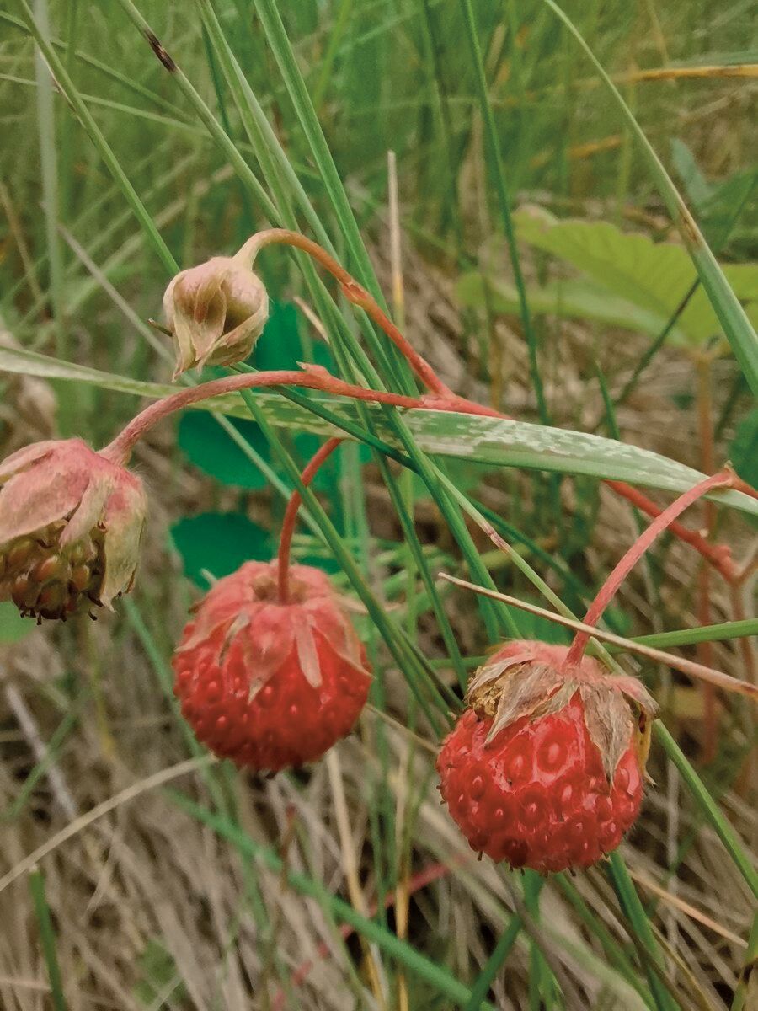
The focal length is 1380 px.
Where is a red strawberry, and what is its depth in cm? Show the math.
Position in the image: (546, 758)
Edges: (527, 865), (564, 647)
Span in pixels = sqrt((564 - 527)**2 + (865 - 647)**2) = 221 px
True span ~ 1.4 cm
Distance = focal length * true span / span in pixels = 1380 * 1.4 / 221 = 8.7 cm
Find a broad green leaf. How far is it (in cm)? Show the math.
Position in the image: (559, 302)
Edges: (456, 285), (664, 319)
Span in pixels = sqrt((664 - 456)**2 + (319 - 285)**2) = 211 px
True span ~ 2.2 cm
Distance = focal length * true span / span in pixels = 1380 * 2.2 / 211 = 14.4 cm
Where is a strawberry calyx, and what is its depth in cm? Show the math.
Position in the image: (555, 691)
Edges: (476, 672), (648, 723)
Span in pixels = sqrt((648 - 476)**2 + (723 - 672)**2) = 179 px
True span ~ 1.1 cm
Distance = focal length * true span / span in pixels = 1380 * 1.1 / 179 = 8.5 cm
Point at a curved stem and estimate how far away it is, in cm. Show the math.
Position in the image: (445, 394)
Edges: (251, 237), (732, 568)
Span in pixels = sqrt((732 - 251)**2 + (568 - 237)**2) = 584 px
True span ~ 4.1 cm
Distance = focal length * true span / span in pixels = 1380 * 4.1 / 584 = 9.7 cm
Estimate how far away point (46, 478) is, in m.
0.082
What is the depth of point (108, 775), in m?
0.142
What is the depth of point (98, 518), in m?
0.082
